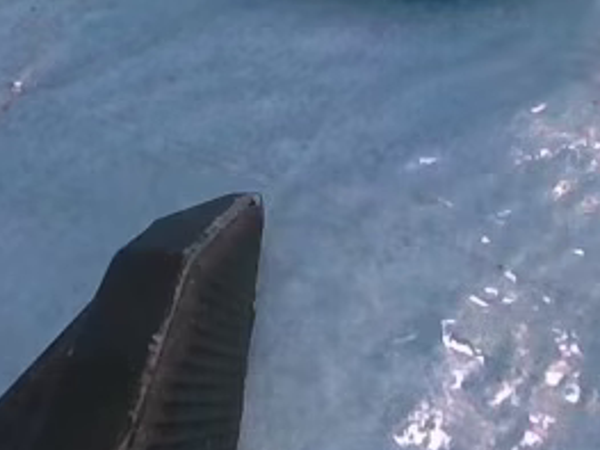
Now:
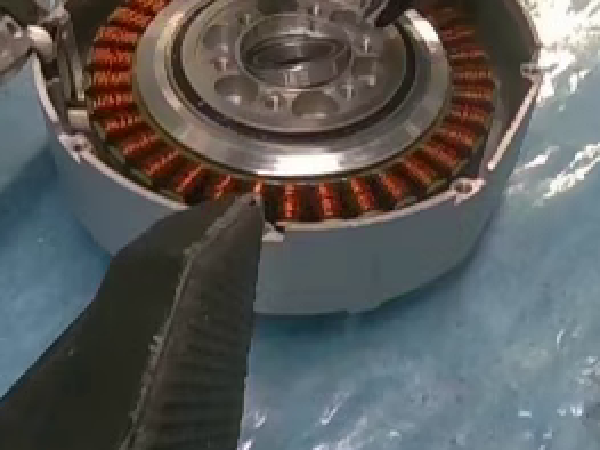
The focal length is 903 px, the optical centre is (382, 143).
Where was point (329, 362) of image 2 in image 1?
[456, 14]
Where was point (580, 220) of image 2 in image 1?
out of view
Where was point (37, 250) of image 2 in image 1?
out of view
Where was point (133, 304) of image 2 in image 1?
on the gripper
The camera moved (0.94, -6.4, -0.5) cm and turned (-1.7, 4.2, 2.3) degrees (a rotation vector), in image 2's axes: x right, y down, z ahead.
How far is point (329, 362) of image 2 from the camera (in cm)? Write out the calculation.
Match in image 1: (456, 14)
Lens distortion: small
With the camera's turn undone = (456, 14) rotated by (1.7, -4.2, -2.3) degrees = (384, -15)
Shift in y = -15 - 362 = -377 px
Pixels from centre = -15 - 143 = -158 px
Depth = (focal length * move down - pixels from centre * move ahead) / shift = (903 * (-6.4) - (-158) * (-0.5)) / (-377) = (-5779.2 - 79) / (-377) = -5858.2 / (-377) = 15.5 cm
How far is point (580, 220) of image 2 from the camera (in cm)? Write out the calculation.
Match in image 1: out of view, so can't triangulate
Depth by eye: about 18.3 cm
